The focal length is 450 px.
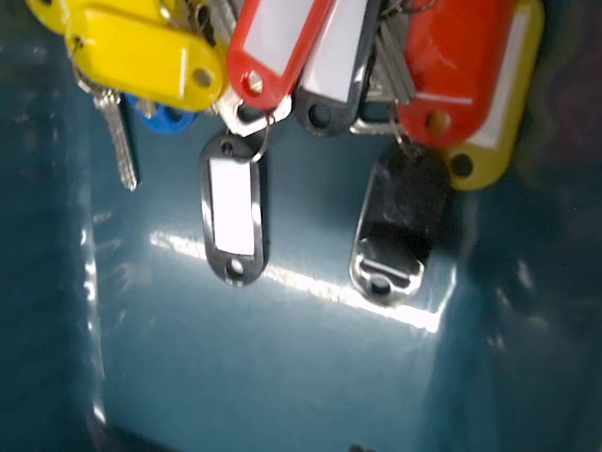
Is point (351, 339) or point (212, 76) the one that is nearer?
point (212, 76)

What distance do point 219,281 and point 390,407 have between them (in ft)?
0.232

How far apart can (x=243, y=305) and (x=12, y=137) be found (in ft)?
0.298

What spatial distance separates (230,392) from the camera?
0.571 feet

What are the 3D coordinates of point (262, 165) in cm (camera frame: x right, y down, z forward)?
(-1.3, -1.8, 14.4)

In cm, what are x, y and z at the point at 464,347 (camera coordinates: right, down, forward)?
(4.6, 3.3, 13.5)

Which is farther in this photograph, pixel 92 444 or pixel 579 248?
pixel 92 444

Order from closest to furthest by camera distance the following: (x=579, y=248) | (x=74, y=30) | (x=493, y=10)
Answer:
(x=579, y=248), (x=493, y=10), (x=74, y=30)

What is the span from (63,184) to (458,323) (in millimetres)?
139

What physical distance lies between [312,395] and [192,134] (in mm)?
95

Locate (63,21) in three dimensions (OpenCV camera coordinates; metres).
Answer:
(-0.071, -0.057, 0.129)

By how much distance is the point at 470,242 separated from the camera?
13.1 cm

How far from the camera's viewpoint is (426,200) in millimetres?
129

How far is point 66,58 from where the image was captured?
14.3 centimetres

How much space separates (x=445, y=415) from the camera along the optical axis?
0.144 meters

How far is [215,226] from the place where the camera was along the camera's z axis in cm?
15.1

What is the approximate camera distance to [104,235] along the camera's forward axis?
0.166m

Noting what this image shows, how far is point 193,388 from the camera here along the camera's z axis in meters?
0.178

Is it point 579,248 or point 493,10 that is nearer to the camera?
point 579,248

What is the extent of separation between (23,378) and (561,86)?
0.623ft

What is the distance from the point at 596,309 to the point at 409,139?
0.062 metres

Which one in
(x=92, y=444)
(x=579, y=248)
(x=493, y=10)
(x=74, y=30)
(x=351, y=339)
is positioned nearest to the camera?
(x=579, y=248)

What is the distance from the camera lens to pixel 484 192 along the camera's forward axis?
12.6 cm
